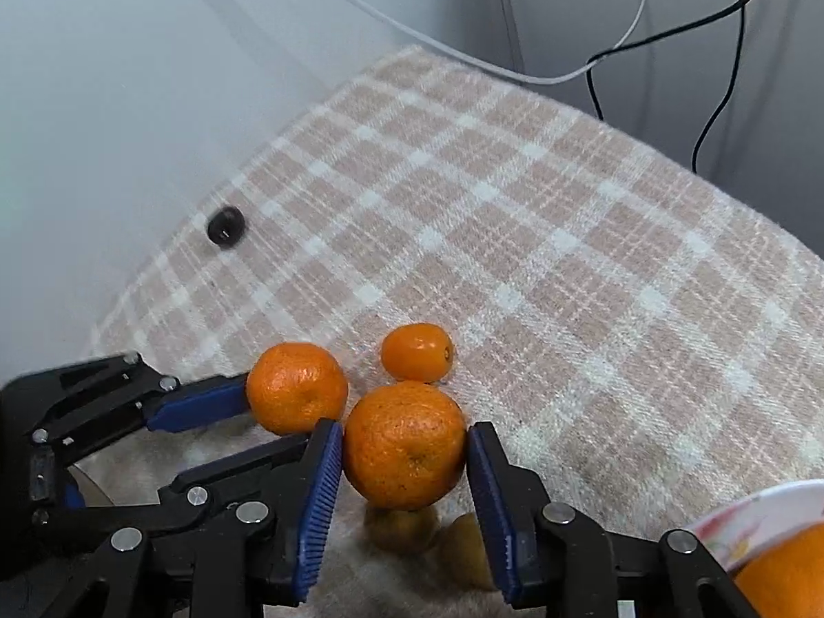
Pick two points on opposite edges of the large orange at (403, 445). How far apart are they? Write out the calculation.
Actual size ≈ 3.8 cm
Edge pixels: (400, 509), (407, 381)
Size in the image = √((407 - 400)² + (509 - 381)²) = 128 px
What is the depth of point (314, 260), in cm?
21.6
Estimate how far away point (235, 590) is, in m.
0.056
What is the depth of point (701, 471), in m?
0.120
